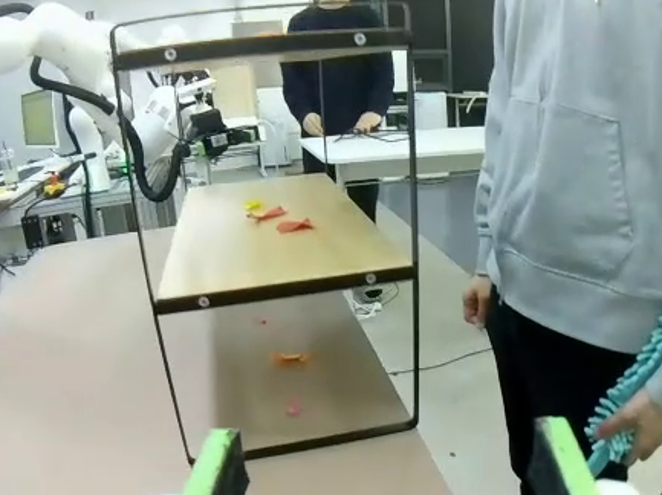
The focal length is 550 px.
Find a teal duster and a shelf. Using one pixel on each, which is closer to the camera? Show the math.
Teal duster: pixel (639, 381), depth ≈ 57.2 cm
Shelf: pixel (271, 257), depth ≈ 47.4 cm
Depths: 47.4 < 57.2
Closer: shelf
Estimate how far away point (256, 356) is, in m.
0.64
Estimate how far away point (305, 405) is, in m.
0.54
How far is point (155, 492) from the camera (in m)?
0.42
